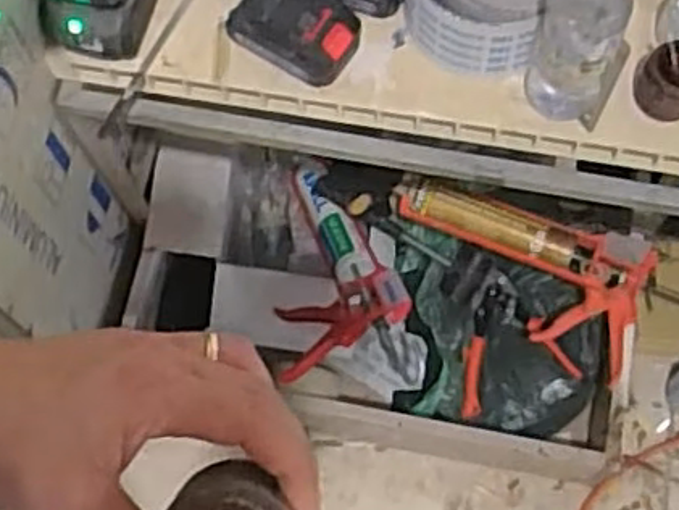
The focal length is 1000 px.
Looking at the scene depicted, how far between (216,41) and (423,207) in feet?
1.31

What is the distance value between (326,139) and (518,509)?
59.4cm

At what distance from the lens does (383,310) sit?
1177mm

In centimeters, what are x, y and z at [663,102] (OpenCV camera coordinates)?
(28.6, -13.4, 87.8)

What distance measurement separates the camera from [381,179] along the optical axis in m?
1.26

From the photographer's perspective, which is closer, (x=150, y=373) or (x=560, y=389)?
(x=150, y=373)

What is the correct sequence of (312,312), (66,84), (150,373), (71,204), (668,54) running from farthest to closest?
(312,312), (71,204), (66,84), (668,54), (150,373)

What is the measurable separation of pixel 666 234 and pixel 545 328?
26.7cm

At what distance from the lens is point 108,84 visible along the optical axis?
982mm

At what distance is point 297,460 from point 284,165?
1019 mm

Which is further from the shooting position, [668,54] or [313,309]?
[313,309]

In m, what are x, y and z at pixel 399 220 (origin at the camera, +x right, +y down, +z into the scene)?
(0.077, -0.045, 1.295)

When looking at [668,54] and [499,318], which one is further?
[499,318]

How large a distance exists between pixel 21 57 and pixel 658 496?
3.041 ft

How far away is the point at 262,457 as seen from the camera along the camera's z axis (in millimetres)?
388

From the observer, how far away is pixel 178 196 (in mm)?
1248

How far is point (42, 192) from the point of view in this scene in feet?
3.29

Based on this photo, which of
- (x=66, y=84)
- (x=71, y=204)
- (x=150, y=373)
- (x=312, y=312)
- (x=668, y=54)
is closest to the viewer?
(x=150, y=373)

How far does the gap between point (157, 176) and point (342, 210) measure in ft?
0.77

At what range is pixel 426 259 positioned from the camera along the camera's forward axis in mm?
1312

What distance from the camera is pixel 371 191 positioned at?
4.128ft

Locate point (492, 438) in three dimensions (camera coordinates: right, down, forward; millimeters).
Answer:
(182, 217, 1182)

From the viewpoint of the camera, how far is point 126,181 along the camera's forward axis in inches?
47.89
